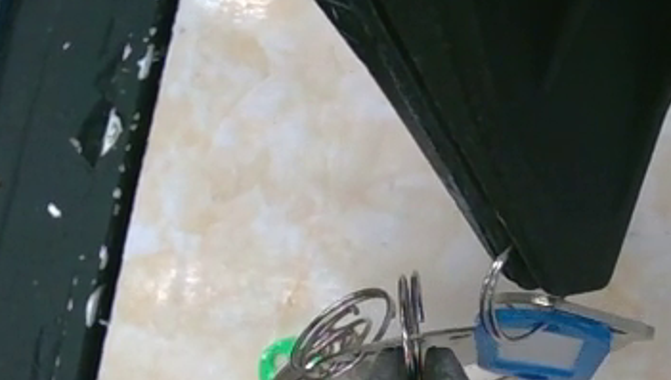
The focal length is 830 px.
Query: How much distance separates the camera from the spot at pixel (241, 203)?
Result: about 30.8 centimetres
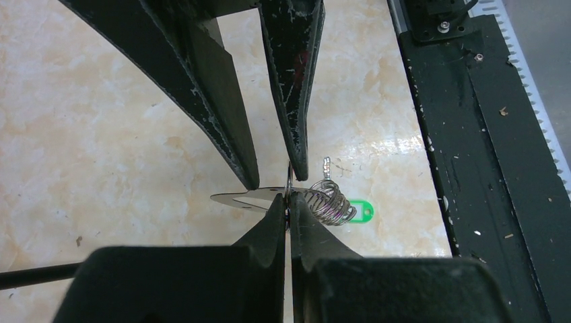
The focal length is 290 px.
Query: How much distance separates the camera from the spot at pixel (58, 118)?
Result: about 35.6 centimetres
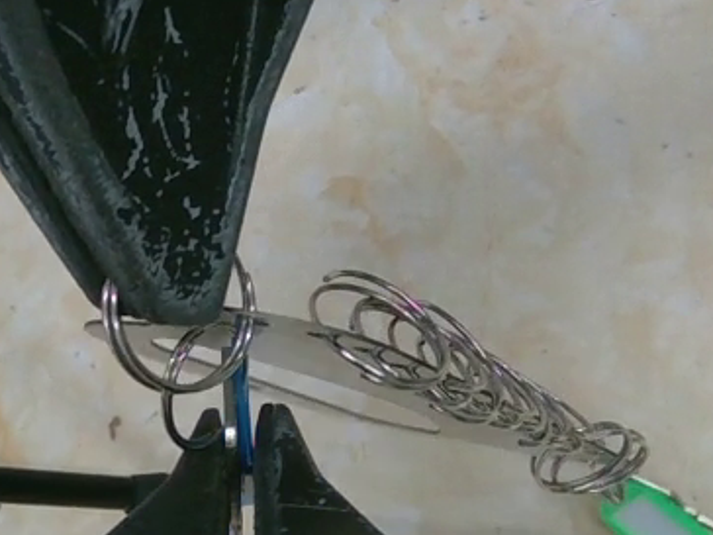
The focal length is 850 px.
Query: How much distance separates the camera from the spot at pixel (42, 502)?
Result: about 29.3 centimetres
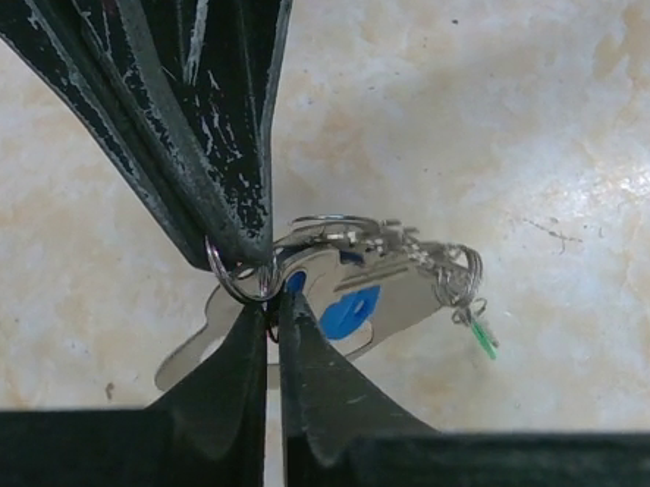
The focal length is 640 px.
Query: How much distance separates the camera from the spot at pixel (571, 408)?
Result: about 33.6 centimetres
